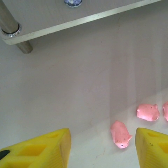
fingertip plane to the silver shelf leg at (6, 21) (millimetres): 148
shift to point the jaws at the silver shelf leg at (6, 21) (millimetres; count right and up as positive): (-140, +68)
